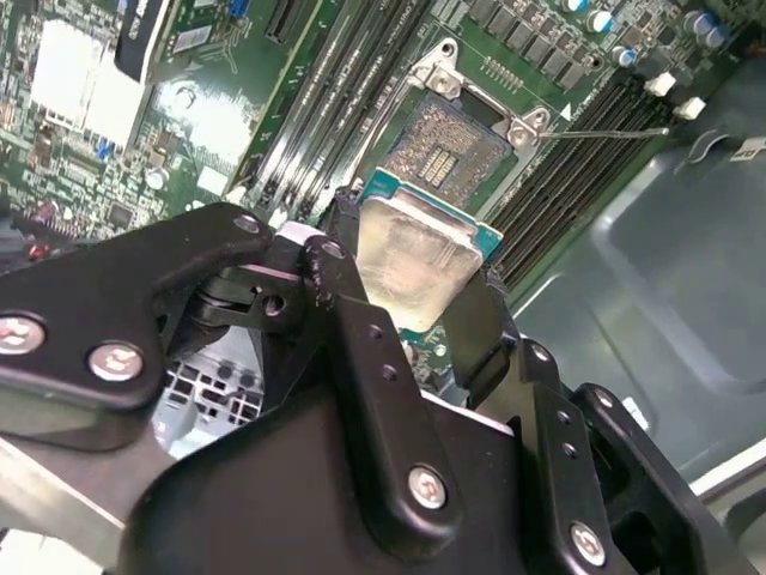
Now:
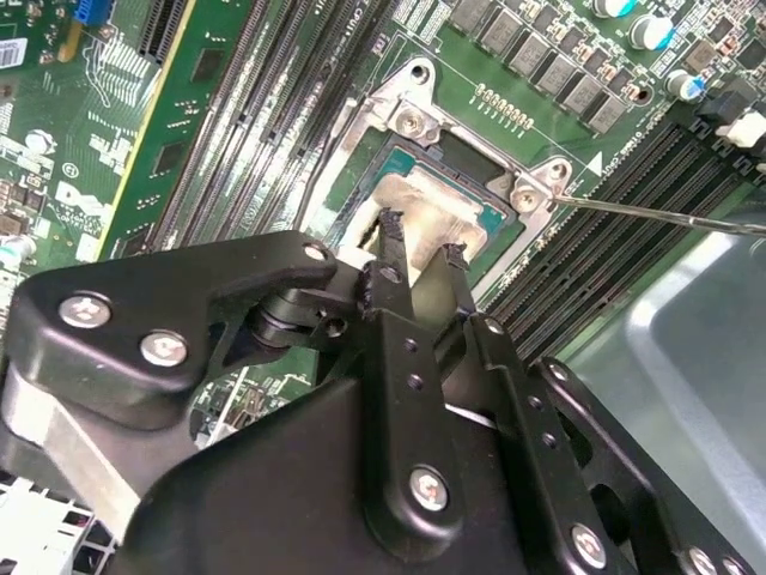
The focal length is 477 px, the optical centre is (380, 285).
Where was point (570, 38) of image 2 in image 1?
[546, 25]
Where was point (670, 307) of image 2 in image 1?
[623, 217]
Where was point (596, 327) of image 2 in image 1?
[571, 237]
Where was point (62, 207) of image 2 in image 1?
[193, 147]
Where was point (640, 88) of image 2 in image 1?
[594, 58]
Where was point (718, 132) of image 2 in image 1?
[644, 86]
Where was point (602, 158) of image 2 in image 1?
[570, 108]
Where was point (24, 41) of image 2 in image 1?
[210, 27]
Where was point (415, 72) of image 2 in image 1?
[445, 48]
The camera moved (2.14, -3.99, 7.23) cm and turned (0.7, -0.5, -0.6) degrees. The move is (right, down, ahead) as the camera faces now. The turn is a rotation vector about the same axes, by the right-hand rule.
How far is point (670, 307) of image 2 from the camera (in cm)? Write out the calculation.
Match in image 1: (623, 217)
Lens distortion: small
Corrected for the turn = (623, 217) rotated by (-0.7, 0.5, 0.6) degrees = (629, 225)
Parallax in y = 225 − 307 = -82 px
Pixels from centre = 225 − 285 = -60 px
Depth = (focal length × move down − pixels from centre × move ahead) ÷ parallax = (477 × (-3.99) − (-60) × 7.23) ÷ (-82) = (-1903.23 − (-433.8)) ÷ (-82) = -1469.43 ÷ (-82) = 17.9 cm
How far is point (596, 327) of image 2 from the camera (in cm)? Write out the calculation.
Match in image 1: (571, 237)
Lens distortion: small
Corrected for the turn = (571, 237) rotated by (-0.7, 0.5, 0.6) degrees = (576, 245)
Parallax in y = 245 − 327 = -82 px
Pixels from centre = 245 − 285 = -40 px
Depth = (focal length × move down − pixels from centre × move ahead) ÷ parallax = (477 × (-3.99) − (-40) × 7.23) ÷ (-82) = (-1903.23 − (-289.2)) ÷ (-82) = -1614.03 ÷ (-82) = 19.7 cm
